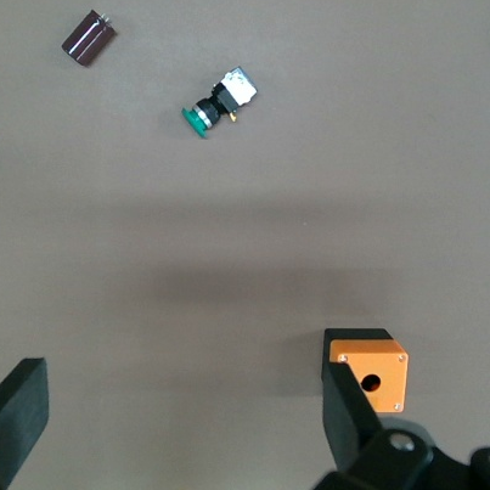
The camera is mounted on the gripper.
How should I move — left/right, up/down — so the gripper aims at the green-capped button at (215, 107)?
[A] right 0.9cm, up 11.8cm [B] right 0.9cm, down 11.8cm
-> A
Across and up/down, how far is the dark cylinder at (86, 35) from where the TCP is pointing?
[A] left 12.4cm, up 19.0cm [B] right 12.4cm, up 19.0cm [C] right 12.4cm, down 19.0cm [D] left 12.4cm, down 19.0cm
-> A
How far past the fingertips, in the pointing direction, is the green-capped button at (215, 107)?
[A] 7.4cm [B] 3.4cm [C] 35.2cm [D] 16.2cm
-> C
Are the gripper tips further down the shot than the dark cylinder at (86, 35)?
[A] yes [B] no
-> A
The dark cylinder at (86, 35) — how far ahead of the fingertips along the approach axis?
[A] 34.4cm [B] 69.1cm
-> A
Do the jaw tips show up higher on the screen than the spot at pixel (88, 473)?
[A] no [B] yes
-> B
